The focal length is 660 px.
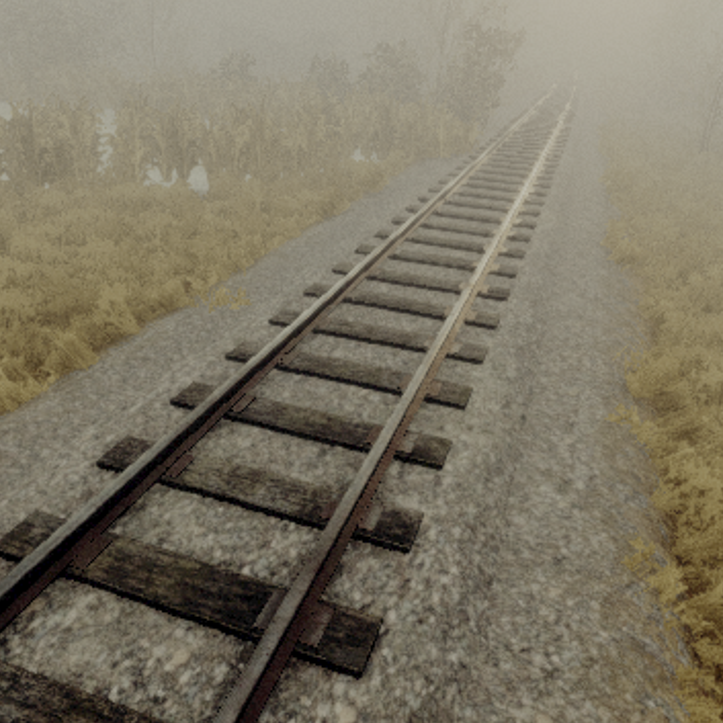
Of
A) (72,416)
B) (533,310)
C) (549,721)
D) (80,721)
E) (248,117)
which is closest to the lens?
(80,721)

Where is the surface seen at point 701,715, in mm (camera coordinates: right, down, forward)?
(2012, 2103, 3845)

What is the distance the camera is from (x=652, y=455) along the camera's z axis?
6231mm

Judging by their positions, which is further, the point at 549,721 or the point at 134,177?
the point at 134,177

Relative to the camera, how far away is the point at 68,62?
31653mm

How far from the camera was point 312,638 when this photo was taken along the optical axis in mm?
3623

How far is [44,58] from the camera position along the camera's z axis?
99.3 feet

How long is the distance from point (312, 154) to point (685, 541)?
49.3 ft

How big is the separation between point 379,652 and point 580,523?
6.98 feet

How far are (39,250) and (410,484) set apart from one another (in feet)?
27.3

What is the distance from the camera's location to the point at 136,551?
13.6 feet

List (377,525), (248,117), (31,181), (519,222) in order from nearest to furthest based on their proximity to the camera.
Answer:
1. (377,525)
2. (519,222)
3. (31,181)
4. (248,117)

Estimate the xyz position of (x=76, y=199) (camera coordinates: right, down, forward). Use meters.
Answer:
(-6.01, -3.39, 13.85)

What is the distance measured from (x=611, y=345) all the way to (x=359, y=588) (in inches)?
216

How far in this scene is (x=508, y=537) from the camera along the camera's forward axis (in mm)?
4817

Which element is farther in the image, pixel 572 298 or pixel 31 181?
pixel 31 181

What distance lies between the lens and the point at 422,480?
16.8 feet

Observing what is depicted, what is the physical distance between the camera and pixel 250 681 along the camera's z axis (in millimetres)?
3163

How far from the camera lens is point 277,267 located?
394 inches

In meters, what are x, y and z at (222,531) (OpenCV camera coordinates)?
(-0.96, 1.18, 4.45)

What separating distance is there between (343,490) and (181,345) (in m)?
3.29

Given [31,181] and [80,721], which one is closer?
[80,721]

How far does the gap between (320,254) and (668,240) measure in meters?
7.27
